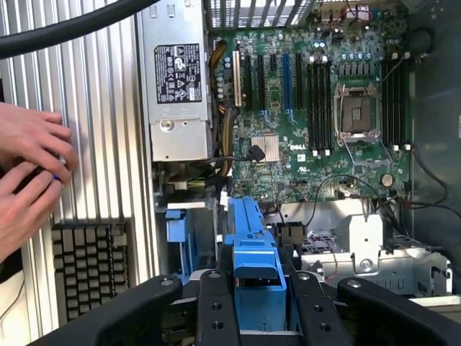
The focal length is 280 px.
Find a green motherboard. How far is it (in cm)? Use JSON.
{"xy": [322, 111], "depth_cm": 46.9}
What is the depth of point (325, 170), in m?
0.482
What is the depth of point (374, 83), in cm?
47.1
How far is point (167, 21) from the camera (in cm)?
31.1
